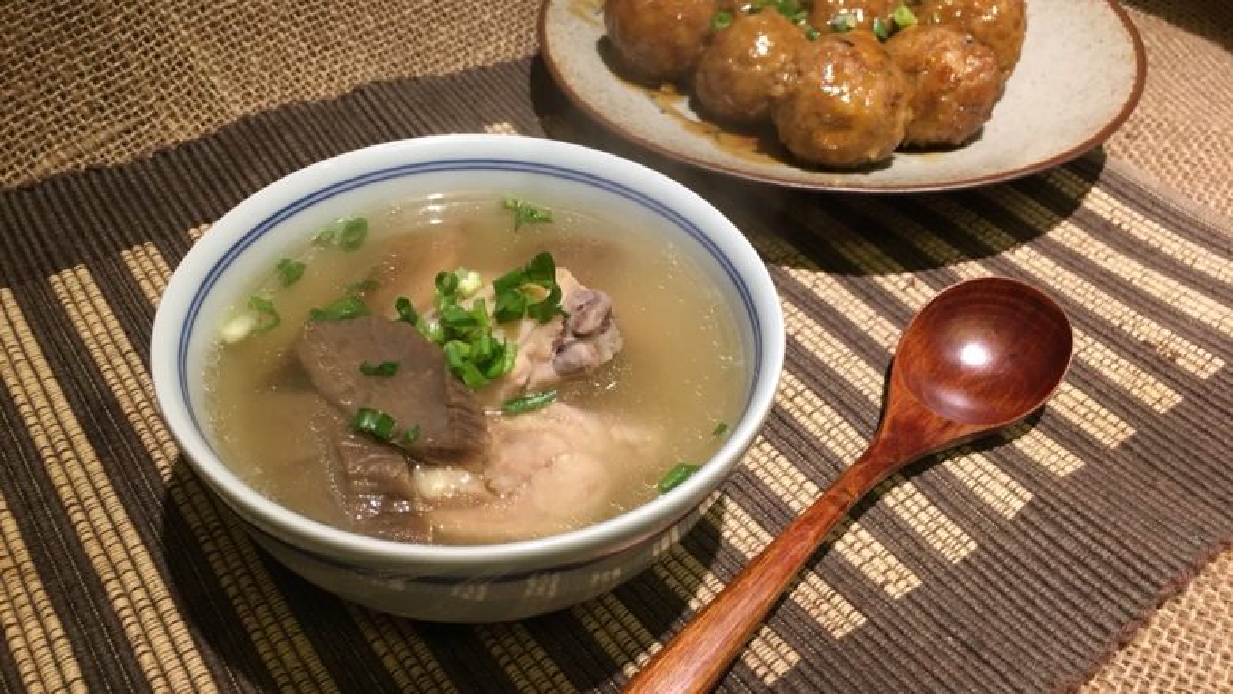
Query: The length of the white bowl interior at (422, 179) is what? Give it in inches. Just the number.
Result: 5.1
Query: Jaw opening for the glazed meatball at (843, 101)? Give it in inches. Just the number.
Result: 1.5
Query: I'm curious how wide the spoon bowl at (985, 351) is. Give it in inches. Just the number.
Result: 1.6
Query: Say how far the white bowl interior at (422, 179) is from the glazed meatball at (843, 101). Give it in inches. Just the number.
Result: 4.5
